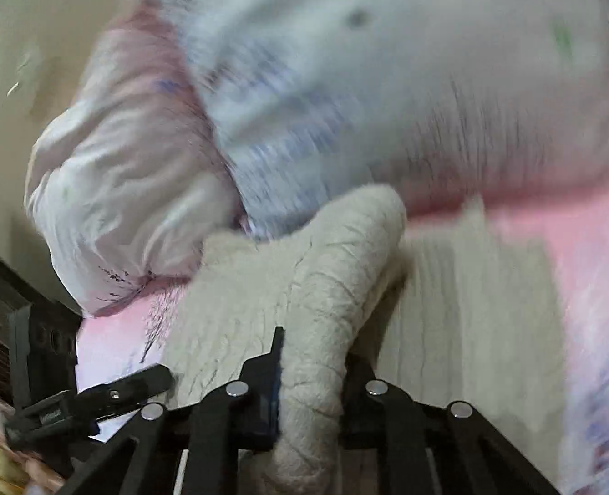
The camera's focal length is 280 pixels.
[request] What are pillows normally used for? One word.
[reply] Sleeping
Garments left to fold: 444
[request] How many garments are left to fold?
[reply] 444 garments
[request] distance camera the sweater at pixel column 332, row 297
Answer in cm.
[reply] ~10.2 cm.
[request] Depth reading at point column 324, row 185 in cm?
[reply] ~21.4 cm.
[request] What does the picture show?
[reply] A black gripper holds a fold of cream knit fabric over a bed with patterned pillows.
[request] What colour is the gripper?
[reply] Black
